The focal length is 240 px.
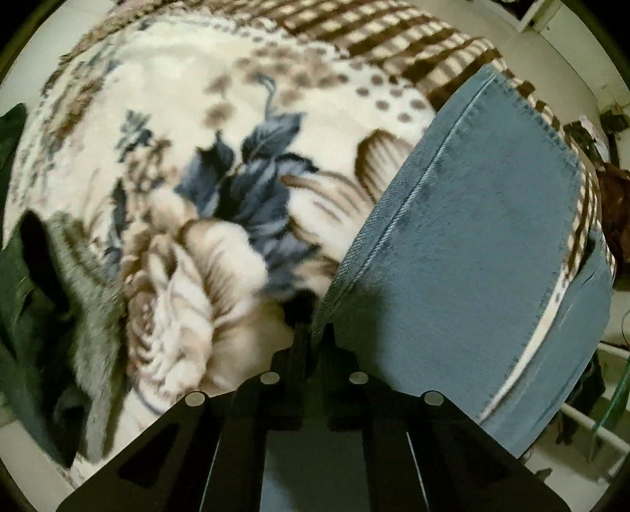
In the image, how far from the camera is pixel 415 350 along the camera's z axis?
0.132 m

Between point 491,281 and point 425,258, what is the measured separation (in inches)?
2.12

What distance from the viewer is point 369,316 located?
13.2 centimetres

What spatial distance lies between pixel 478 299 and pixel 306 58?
207 millimetres

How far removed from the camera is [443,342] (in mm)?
130

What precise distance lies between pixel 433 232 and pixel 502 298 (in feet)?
0.234

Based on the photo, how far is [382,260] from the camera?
131mm

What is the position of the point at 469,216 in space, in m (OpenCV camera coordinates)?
(0.098, -0.032, 0.127)

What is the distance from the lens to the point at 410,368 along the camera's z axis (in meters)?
0.132

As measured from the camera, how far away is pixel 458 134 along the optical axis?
12.3 centimetres

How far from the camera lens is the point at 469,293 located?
0.128 metres

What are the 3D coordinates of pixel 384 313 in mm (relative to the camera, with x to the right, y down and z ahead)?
(40, 27, 132)

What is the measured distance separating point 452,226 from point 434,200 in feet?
0.064

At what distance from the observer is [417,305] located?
0.132 m

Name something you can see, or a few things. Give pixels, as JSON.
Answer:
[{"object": "white rail", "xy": [580, 417]}]
